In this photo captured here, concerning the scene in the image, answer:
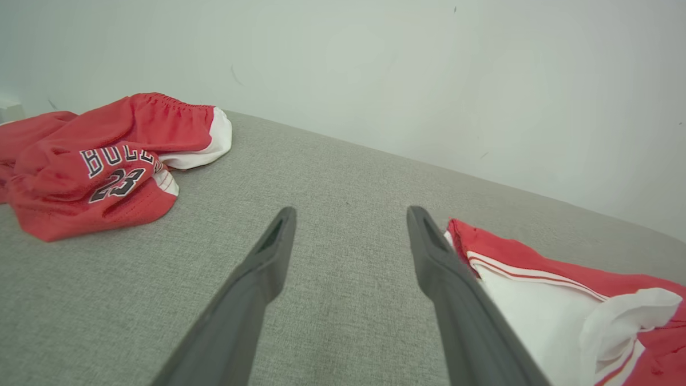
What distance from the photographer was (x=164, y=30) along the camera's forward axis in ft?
1.75

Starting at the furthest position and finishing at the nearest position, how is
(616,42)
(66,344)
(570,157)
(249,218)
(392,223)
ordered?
(570,157)
(616,42)
(392,223)
(249,218)
(66,344)

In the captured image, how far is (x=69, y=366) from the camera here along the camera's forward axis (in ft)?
0.43

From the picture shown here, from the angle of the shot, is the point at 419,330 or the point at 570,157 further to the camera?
the point at 570,157

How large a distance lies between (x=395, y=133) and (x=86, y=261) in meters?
0.53

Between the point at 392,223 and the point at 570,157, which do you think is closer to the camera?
the point at 392,223

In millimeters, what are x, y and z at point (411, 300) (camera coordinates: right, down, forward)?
(49, 78, 201)

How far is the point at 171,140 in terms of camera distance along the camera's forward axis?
278 mm

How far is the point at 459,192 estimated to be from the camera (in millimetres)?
364

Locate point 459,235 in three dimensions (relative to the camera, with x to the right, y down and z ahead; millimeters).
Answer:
(105, 39, 254)

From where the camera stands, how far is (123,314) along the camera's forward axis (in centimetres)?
15.5

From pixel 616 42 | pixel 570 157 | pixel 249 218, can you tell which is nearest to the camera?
pixel 249 218

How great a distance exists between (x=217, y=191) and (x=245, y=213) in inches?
1.54

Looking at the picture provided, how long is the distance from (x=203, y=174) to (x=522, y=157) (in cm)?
62.5

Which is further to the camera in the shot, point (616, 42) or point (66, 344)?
point (616, 42)

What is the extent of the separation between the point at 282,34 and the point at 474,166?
19.07 inches

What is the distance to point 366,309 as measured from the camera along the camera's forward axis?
0.617 feet

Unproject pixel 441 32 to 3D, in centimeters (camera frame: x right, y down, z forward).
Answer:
(18.0, -29.4, 49.9)

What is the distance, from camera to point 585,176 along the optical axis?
0.61 meters

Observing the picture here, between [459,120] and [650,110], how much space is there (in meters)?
0.39

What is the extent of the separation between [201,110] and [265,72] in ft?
0.90

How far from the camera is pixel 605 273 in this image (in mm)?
255

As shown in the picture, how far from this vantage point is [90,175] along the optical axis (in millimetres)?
190
